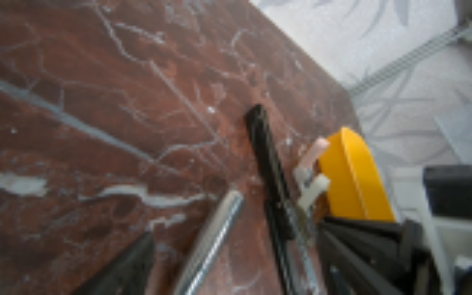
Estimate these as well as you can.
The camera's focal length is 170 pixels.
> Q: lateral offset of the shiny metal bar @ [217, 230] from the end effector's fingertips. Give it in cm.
Best guess: 1.5 centimetres left.
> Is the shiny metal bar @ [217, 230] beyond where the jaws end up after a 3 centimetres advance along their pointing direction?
yes
